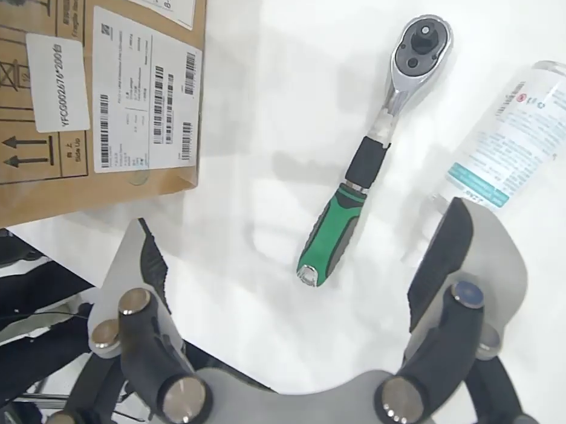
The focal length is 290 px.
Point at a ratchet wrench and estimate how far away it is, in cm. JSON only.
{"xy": [424, 45], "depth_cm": 17.2}
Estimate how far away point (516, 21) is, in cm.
17.1
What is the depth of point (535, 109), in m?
0.14
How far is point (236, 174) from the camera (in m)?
0.27
